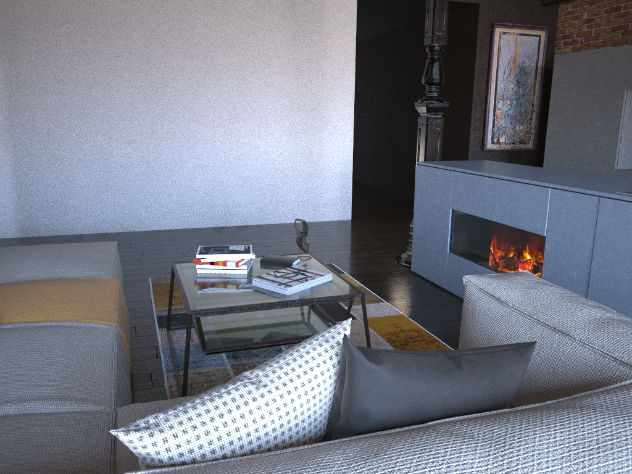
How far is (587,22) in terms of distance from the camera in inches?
243

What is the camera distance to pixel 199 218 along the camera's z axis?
5699 millimetres

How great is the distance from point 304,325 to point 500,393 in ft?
5.08

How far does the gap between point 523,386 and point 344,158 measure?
4.82 m

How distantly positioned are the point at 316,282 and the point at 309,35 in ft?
12.9

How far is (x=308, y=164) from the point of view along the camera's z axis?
596 centimetres

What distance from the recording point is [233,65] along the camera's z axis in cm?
548

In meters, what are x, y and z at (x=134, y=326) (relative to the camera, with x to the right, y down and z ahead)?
(-1.02, 0.48, 3.06)

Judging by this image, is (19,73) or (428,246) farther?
(19,73)

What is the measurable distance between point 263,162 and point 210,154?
0.55 meters

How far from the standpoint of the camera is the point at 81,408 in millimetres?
1495

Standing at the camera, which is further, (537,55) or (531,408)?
(537,55)

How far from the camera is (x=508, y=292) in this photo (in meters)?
1.66

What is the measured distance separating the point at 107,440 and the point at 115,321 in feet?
2.85

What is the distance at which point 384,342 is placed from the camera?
2.86 metres

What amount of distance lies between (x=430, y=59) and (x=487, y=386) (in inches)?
138

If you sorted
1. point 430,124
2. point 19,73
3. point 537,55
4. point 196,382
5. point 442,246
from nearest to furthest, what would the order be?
point 196,382 → point 442,246 → point 430,124 → point 19,73 → point 537,55

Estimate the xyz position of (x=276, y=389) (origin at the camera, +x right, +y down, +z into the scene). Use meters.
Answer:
(-0.07, 0.26, 0.96)

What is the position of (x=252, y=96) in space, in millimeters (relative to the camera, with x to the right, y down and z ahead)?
(-654, -1474, 5605)

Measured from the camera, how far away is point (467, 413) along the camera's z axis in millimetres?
1049

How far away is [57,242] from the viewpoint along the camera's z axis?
4992 mm

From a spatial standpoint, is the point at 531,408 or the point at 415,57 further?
the point at 415,57

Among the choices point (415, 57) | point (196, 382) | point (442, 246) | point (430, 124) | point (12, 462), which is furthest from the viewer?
point (415, 57)
